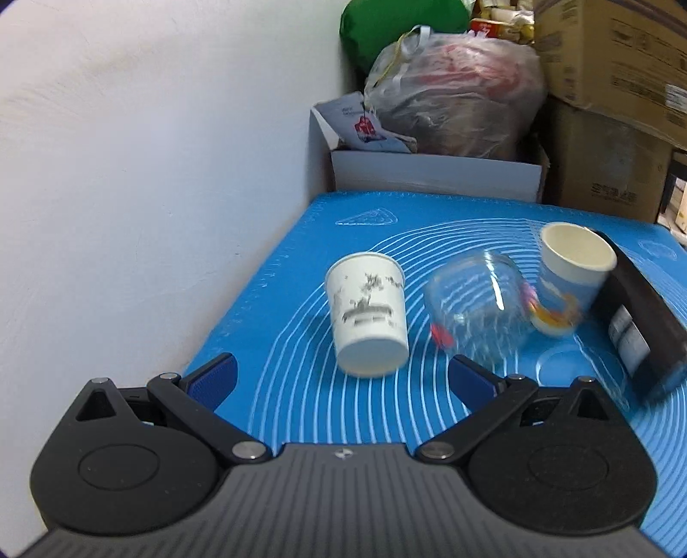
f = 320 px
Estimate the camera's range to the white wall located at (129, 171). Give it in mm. 196 mm
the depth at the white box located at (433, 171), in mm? 477 mm
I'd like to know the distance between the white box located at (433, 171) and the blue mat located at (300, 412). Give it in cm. 41.2 cm
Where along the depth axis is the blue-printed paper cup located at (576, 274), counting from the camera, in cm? 19.7 cm
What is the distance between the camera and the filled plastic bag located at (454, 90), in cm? 44.6 cm
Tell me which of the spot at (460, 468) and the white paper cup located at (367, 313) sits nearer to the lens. the spot at (460, 468)
